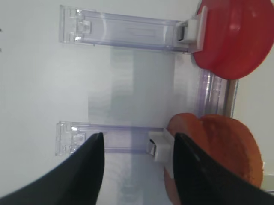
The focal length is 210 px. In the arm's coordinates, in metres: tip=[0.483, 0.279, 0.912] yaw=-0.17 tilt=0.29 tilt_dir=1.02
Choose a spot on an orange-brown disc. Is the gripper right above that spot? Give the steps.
Orange-brown disc: pixel (218, 145)
Spot straight below the gripper: (125, 105)
Offset right in the picture ≈ 0.089 m
Offset up in the picture ≈ -0.034 m
Picture right, in the arm's axes = (cos(yaw), sin(yaw)) = (cos(-0.17), sin(-0.17)) = (0.986, -0.169)
Picture up, in the arm's axes = (-sin(yaw), cos(yaw)) = (0.169, 0.986)
Move = offset right · picture right + offset up · picture up = 0.089 · (0.986, -0.169) + (-0.034) · (0.169, 0.986) = (0.082, -0.049) m
Target = tip + move = (0.483, 0.279) + (0.082, -0.049) = (0.565, 0.230) m
Distance to move = √(0.082² + (-0.049)²) = 0.096 m
Lined up (within 0.02 m)? 0.096 ≥ 0.02, so no
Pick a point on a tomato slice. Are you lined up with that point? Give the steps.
Tomato slice: pixel (231, 38)
Spot straight below the gripper: (125, 105)
Offset right in the picture ≈ 0.089 m
Offset up in the picture ≈ 0.068 m
Picture right, in the arm's axes = (cos(yaw), sin(yaw)) = (cos(-0.17), sin(-0.17)) = (0.986, -0.169)
Picture up, in the arm's axes = (-sin(yaw), cos(yaw)) = (0.169, 0.986)
Move = offset right · picture right + offset up · picture up = 0.089 · (0.986, -0.169) + 0.068 · (0.169, 0.986) = (0.099, 0.052) m
Target = tip + move = (0.483, 0.279) + (0.099, 0.052) = (0.582, 0.331) m
Distance to move = √(0.099² + 0.052²) = 0.112 m
Lined up (within 0.02 m)? 0.112 ≥ 0.02, so no
